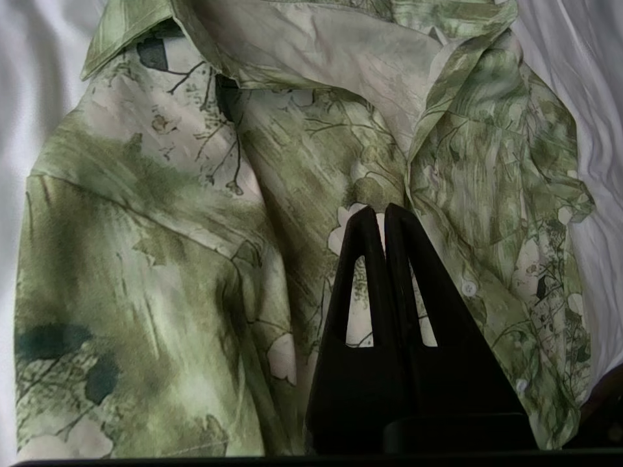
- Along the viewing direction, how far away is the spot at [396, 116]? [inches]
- That's 13.5in.
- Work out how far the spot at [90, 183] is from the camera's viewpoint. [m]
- Close to 0.212m.
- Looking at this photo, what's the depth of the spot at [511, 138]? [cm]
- Looks like 39.6cm.
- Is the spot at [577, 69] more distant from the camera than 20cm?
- yes
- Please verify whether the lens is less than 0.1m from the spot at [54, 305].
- no
